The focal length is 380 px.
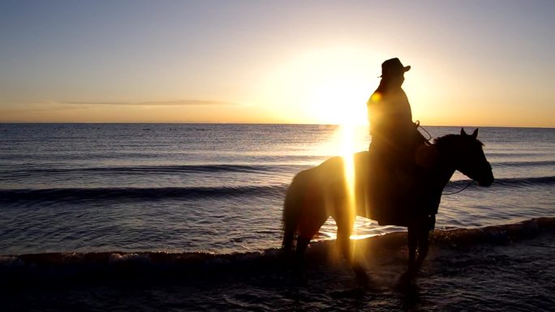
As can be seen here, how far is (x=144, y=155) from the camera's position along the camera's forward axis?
3322cm

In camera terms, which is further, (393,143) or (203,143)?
(203,143)

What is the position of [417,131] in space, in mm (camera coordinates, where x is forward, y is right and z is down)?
(5863, 2141, -372)

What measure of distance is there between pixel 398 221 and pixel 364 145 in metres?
60.5

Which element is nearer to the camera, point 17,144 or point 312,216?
point 312,216

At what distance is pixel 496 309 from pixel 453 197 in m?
10.6

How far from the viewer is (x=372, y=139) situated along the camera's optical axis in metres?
5.89

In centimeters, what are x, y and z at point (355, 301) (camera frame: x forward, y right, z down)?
(554, 113, 211)

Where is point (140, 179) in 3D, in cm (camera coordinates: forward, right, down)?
(1900, -678, 117)

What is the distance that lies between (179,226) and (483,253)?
23.4 feet

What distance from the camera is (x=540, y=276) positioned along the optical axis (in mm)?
6590

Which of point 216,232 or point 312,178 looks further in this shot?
point 216,232

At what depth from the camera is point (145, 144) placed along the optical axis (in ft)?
158

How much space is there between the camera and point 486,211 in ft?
41.1

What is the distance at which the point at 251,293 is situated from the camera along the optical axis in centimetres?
584

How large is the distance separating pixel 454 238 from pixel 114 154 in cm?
3121

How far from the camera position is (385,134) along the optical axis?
229 inches

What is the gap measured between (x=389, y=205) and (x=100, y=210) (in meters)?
9.43

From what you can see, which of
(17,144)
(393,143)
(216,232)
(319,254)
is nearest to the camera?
(393,143)

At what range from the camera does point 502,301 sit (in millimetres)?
5668

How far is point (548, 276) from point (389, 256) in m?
2.66

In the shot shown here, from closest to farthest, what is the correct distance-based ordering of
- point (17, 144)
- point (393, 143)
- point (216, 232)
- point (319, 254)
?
point (393, 143)
point (319, 254)
point (216, 232)
point (17, 144)

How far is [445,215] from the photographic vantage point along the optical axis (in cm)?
1199
